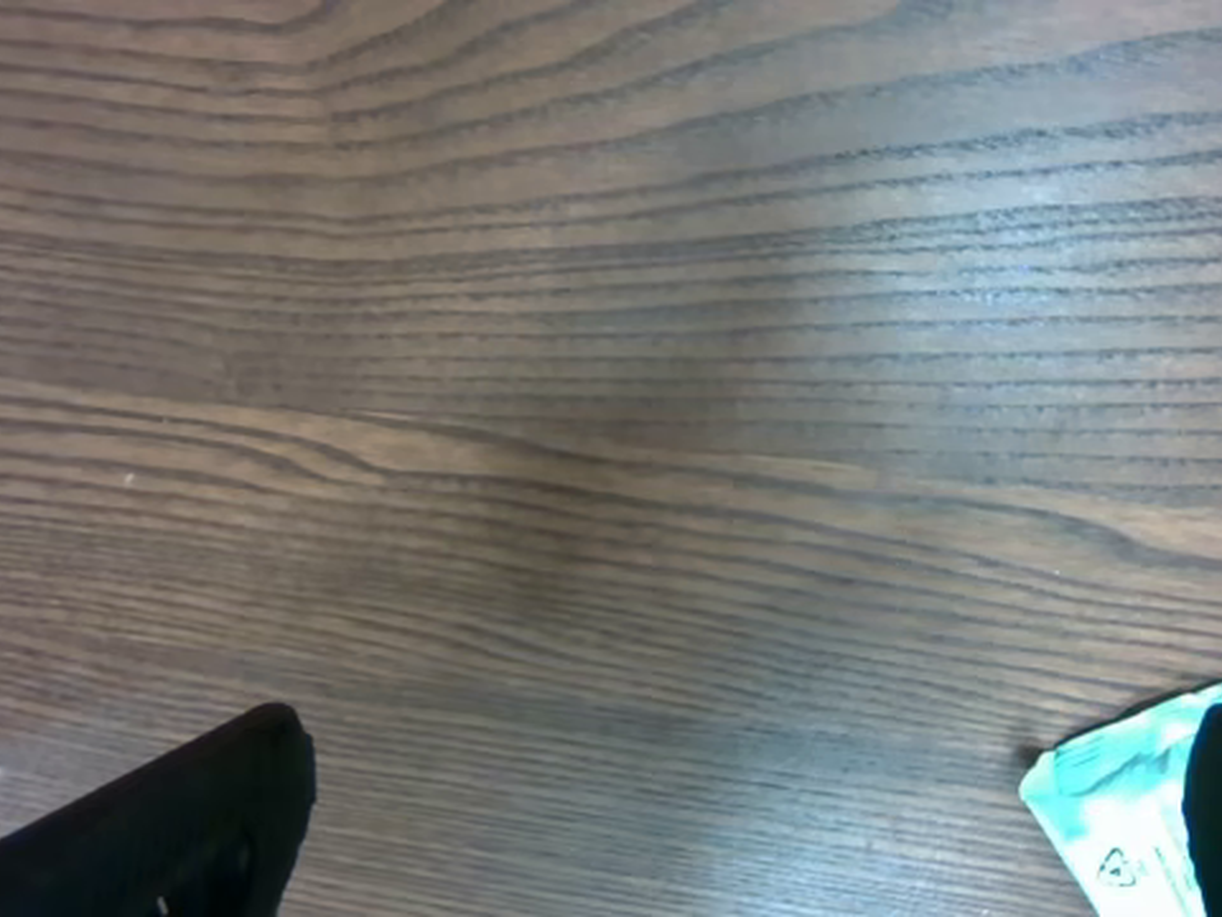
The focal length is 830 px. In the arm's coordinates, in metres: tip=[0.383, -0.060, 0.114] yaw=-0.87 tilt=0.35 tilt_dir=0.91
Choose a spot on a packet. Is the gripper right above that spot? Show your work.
Packet: pixel (1103, 785)
Going straight down, the gripper lands at: (767, 537)
Offset right in the image ~ 0.088 m
Offset up in the image ~ -0.062 m
Image right, in the arm's axes = (cos(yaw), sin(yaw)) = (cos(-0.87), sin(-0.87)) = (0.645, -0.764)
Image up, in the arm's axes = (-sin(yaw), cos(yaw)) = (0.764, 0.645)
Move = offset right * image right + offset up * image up = 0.088 * (0.645, -0.764) + (-0.062) * (0.764, 0.645) = (0.009, -0.107) m
New position = tip + move = (0.383, -0.060) + (0.009, -0.107) = (0.392, -0.167) m
Length of the move = sqrt(0.009**2 + (-0.107)**2) = 0.107 m
Lined up (within 0.02 m)? 0.107 >= 0.02, so no
